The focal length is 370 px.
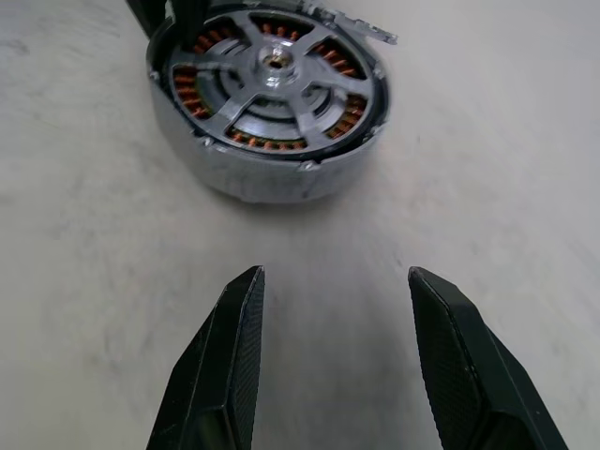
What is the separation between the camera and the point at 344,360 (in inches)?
5.37

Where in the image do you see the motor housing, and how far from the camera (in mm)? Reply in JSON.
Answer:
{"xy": [272, 183], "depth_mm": 137}

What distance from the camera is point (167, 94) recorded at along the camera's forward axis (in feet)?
0.44

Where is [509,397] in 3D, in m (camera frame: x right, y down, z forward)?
(0.035, 0.028, 0.060)

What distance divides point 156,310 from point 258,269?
0.06m

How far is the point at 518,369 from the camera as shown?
0.215ft

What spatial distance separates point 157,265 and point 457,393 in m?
0.11

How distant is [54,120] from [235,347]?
14.5 cm

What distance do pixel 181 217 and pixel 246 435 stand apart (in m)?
0.10

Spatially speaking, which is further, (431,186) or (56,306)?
(431,186)

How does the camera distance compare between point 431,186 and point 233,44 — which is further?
point 431,186

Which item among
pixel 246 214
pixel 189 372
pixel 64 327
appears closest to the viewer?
pixel 189 372

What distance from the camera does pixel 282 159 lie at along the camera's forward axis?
13.2 centimetres

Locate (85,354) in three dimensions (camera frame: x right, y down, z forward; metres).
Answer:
(-0.069, 0.042, 0.119)

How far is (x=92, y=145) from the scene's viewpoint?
6.19 inches

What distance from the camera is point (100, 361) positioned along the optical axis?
0.12 metres

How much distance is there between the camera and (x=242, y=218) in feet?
0.53

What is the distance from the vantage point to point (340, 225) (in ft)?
0.56
